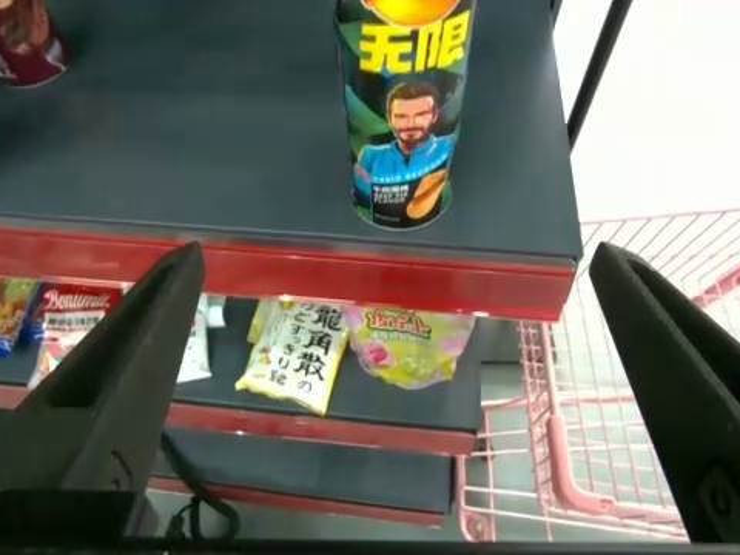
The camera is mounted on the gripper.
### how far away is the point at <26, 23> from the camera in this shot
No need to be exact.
About 38 cm.

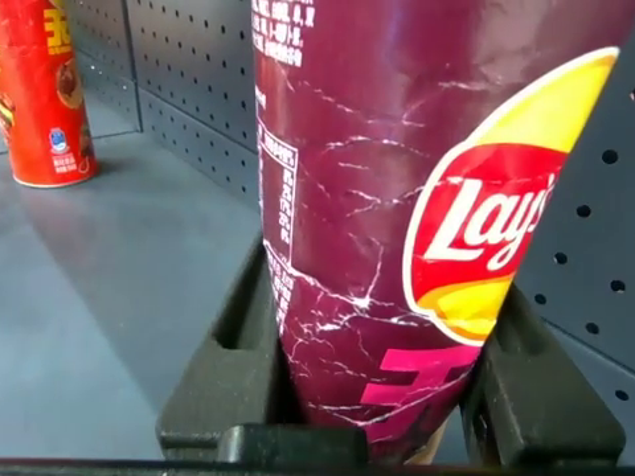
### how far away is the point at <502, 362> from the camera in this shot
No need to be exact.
About 8 cm.

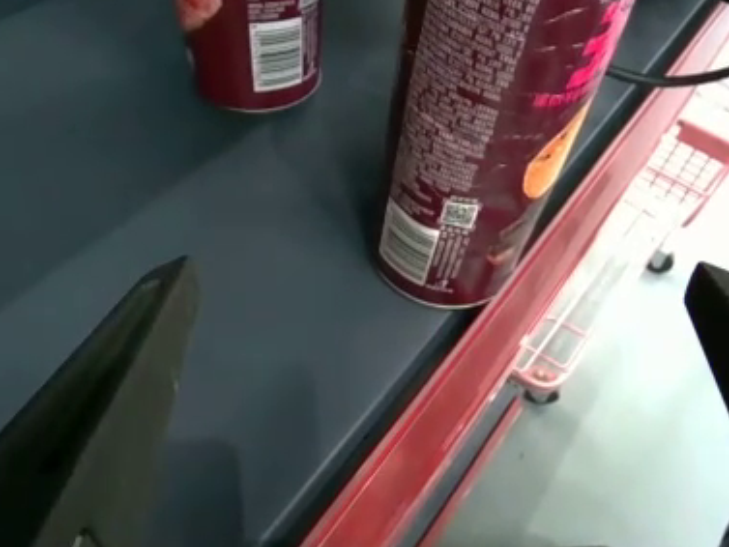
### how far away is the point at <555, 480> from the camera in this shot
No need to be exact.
About 117 cm.

